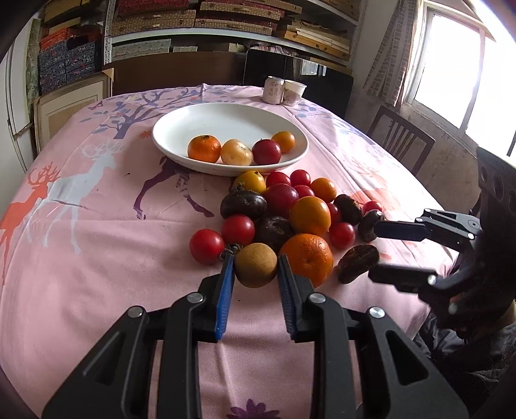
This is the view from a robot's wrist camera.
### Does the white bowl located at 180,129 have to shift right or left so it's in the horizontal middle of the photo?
Right.

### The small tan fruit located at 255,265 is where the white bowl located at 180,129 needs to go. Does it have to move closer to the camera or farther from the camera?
Closer.

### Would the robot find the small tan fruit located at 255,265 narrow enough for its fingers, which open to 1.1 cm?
No.

